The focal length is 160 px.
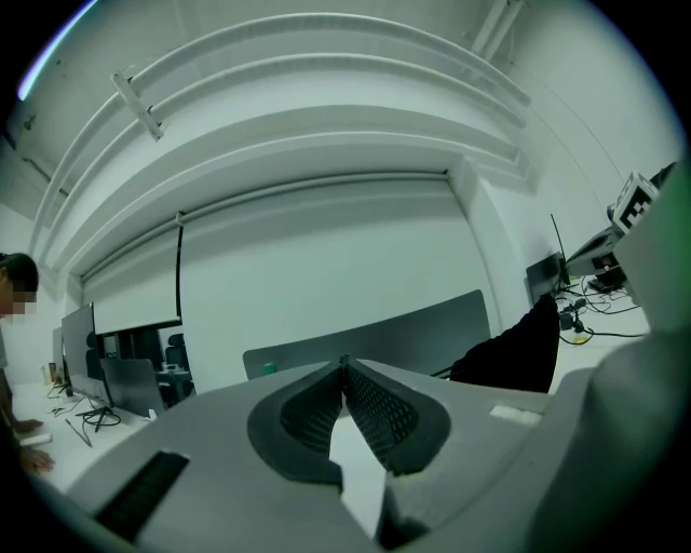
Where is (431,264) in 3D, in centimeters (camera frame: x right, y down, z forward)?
(44.1, -7.3, 78.1)

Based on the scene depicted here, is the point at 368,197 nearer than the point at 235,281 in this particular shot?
No

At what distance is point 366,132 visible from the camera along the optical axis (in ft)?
2.324

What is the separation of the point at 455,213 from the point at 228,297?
1344 millimetres

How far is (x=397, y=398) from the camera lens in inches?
2.37

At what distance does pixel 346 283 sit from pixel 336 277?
0.170 feet

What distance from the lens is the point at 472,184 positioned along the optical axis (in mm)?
776

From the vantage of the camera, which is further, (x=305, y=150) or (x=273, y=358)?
(x=305, y=150)

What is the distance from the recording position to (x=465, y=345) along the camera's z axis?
0.446 meters

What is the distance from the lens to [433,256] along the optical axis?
0.792 m

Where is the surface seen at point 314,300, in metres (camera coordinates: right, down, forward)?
(-0.131, 0.097, 0.689)

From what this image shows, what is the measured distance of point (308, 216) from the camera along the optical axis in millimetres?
773

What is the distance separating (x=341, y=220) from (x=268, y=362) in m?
0.674

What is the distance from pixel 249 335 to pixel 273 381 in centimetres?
69.8

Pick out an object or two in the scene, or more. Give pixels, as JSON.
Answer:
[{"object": "bag", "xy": [520, 351]}]

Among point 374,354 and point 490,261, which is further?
point 490,261

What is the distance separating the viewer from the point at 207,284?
2.143 feet

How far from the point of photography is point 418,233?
812 millimetres
